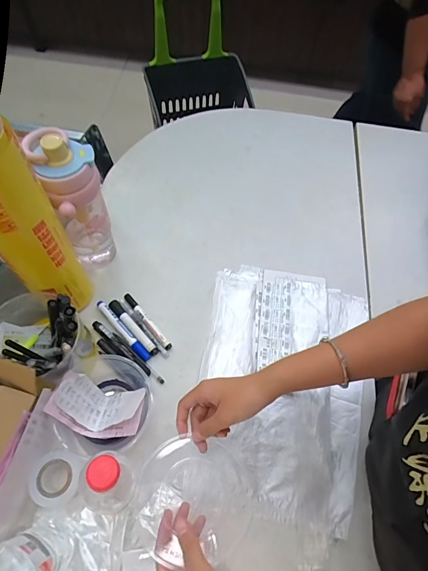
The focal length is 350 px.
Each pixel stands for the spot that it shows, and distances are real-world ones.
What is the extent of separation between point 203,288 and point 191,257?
0.080 m

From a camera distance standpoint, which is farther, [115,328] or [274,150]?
[274,150]

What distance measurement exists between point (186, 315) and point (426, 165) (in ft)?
2.577

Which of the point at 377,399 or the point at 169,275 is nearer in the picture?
the point at 377,399

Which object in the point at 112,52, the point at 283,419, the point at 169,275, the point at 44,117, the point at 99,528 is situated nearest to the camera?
the point at 99,528

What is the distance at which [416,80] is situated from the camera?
1.013 meters

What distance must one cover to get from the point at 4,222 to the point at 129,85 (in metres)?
1.597

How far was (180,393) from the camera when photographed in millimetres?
599

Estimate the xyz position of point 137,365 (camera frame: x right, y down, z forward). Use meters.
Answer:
(-0.133, 0.138, 0.614)

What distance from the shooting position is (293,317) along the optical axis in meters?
0.671

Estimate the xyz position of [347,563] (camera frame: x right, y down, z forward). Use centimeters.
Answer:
(19.1, 39.7, 50.7)

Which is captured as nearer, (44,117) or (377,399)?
(377,399)

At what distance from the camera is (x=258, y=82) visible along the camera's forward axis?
222.2cm

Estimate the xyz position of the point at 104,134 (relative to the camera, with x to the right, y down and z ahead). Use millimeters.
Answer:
(-701, -971, 2275)

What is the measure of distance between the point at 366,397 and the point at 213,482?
289 millimetres

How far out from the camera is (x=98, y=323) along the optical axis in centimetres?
64.4

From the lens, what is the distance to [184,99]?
4.821 ft

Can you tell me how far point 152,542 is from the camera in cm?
49.9

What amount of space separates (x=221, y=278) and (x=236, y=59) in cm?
110.9

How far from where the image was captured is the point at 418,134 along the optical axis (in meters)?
0.926

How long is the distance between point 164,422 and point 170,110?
1.337 m

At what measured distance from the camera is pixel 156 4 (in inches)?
47.74

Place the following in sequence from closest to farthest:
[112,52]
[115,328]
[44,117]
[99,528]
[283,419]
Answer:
[99,528], [283,419], [115,328], [44,117], [112,52]
